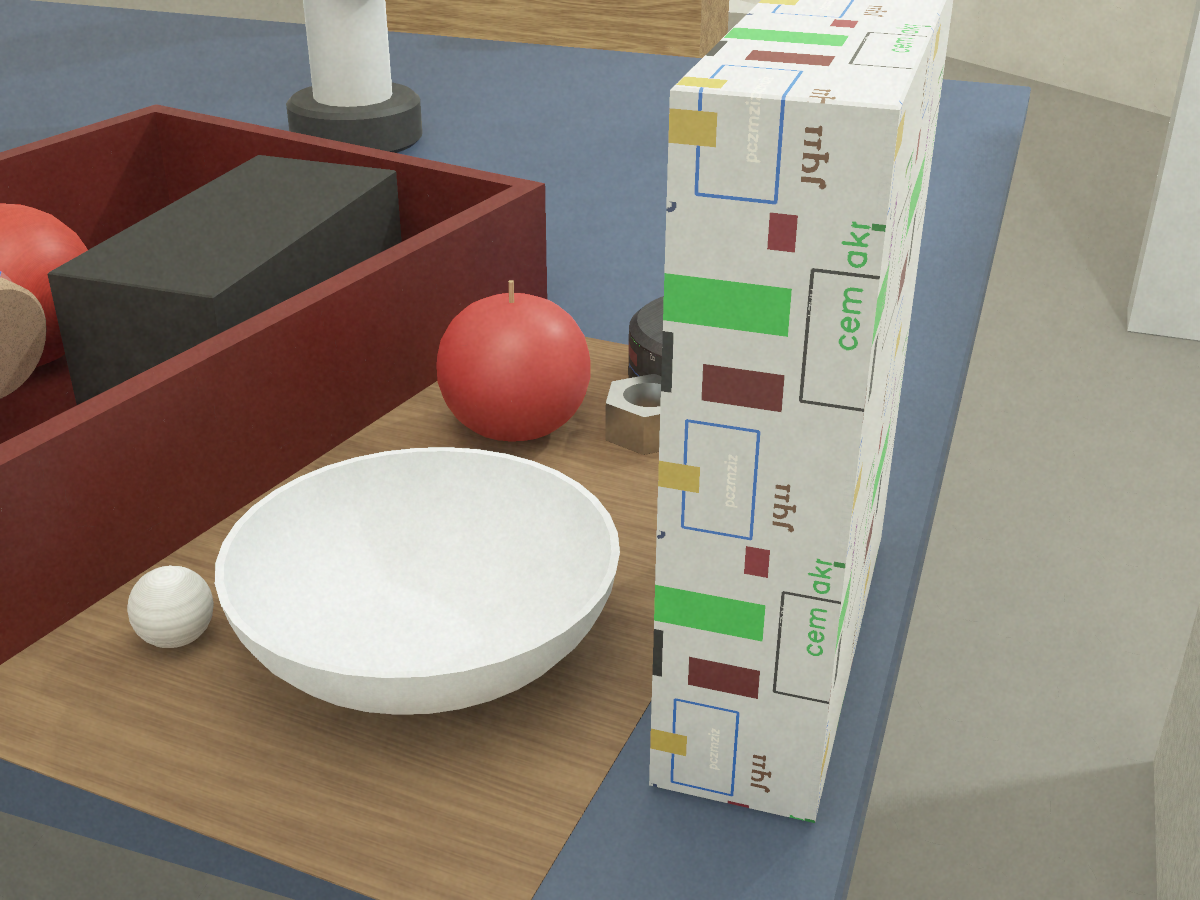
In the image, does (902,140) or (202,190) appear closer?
(902,140)

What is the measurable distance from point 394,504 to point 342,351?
105 mm

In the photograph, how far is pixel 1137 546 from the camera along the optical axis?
6.124 ft

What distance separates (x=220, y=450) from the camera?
55.1 cm

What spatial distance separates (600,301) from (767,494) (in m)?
0.421

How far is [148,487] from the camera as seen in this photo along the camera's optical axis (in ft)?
1.710

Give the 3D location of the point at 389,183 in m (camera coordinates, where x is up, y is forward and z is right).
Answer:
(0.148, 0.728, -0.117)

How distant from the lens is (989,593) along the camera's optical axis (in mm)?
1769

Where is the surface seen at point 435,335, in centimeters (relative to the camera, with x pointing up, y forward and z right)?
(5.8, 66.5, -8.3)

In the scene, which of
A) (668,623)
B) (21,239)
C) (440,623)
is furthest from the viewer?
(21,239)

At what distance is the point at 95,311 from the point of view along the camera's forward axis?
0.607 meters

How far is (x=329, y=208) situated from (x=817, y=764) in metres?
0.411

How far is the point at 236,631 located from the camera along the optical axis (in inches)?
17.17

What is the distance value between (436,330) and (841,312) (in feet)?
1.204

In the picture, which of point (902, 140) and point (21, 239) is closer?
point (902, 140)

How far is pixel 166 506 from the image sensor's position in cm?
53.3

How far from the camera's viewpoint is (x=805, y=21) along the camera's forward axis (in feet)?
1.229

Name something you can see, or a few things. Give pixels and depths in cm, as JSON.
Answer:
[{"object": "bowl", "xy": [418, 577], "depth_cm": 52.1}, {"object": "ball", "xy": [170, 606], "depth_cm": 47.2}]
